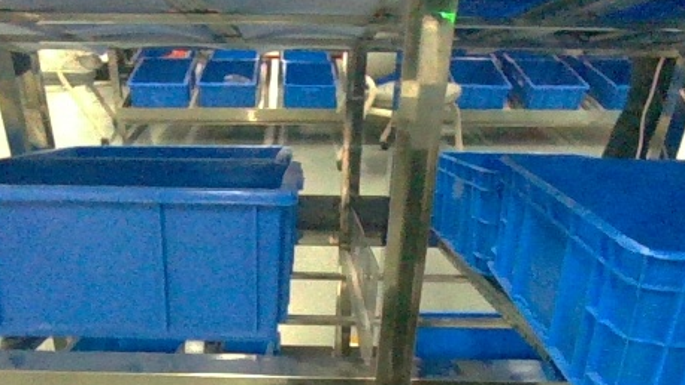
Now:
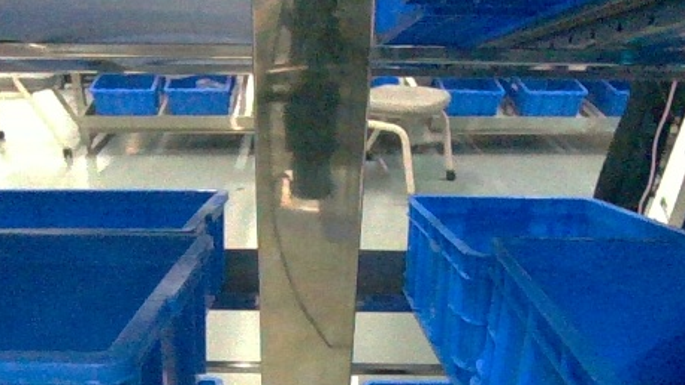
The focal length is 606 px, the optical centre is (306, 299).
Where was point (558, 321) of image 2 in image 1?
[547, 188]
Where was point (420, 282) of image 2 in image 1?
[446, 212]
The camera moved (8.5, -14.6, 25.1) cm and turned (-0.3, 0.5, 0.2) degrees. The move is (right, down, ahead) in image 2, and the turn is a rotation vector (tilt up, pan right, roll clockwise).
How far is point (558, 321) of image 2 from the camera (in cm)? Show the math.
Match in image 1: (547, 188)
Lens distortion: small
Corrected for the turn = (547, 188) rotated by (0.3, -0.5, -0.2) degrees = (541, 184)
Shift in y = 184 - 321 = -137 px
Pixels from centre = 184 - 299 = -115 px
Depth = (focal length * move down - pixels from centre * move ahead) / shift = (606 * (-14.6) - (-115) * 25.1) / (-137) = (-8847.6 - (-2886.5)) / (-137) = -5961.1 / (-137) = 43.5 cm
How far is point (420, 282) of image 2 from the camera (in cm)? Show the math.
Match in image 1: (446, 212)
Lens distortion: small
Corrected for the turn = (446, 212) rotated by (0.3, -0.5, -0.2) degrees = (440, 208)
Shift in y = 208 - 282 = -74 px
Pixels from centre = 208 - 299 = -91 px
Depth = (focal length * move down - pixels from centre * move ahead) / shift = (606 * (-14.6) - (-91) * 25.1) / (-74) = (-8847.6 - (-2284.1)) / (-74) = -6563.5 / (-74) = 88.7 cm
